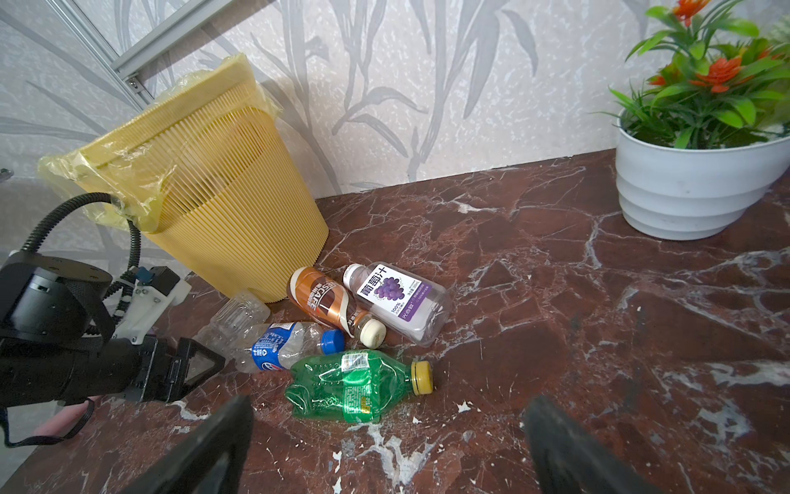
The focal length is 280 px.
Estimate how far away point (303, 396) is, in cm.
29.9
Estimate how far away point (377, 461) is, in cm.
27.1
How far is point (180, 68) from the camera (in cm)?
60.6
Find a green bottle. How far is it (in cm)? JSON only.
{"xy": [349, 386], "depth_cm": 29.8}
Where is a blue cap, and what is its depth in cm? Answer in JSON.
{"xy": [333, 342], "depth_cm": 35.0}
